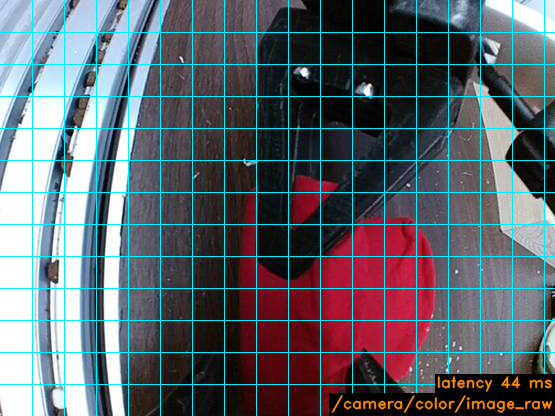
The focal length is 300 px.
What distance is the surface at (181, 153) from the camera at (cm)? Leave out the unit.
11.8
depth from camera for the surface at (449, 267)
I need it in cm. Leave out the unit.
17.2
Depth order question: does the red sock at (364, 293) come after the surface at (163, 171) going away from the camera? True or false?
false
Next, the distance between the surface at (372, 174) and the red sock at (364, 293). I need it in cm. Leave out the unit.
3.8
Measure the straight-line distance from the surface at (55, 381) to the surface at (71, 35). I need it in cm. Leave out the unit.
15.7
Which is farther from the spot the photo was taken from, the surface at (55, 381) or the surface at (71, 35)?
surface at (71, 35)
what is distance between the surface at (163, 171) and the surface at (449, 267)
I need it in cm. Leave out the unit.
17.9
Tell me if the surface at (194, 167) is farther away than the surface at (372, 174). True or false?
true
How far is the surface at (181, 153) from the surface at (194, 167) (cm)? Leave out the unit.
0.8
